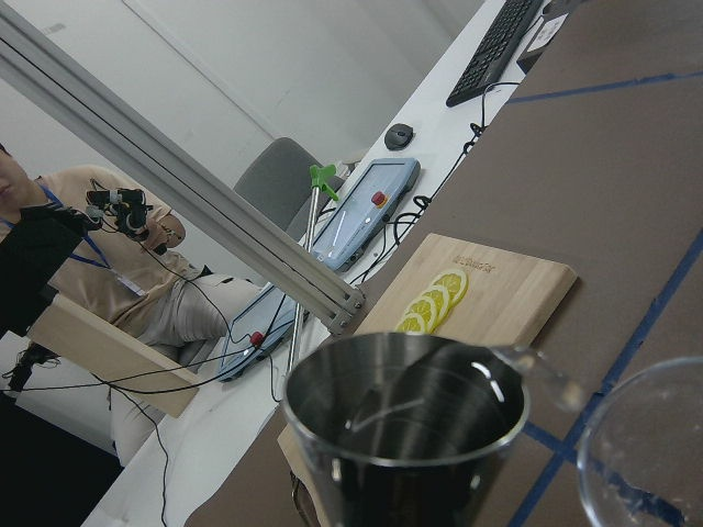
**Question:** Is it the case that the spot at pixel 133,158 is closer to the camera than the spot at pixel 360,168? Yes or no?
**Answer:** Yes.

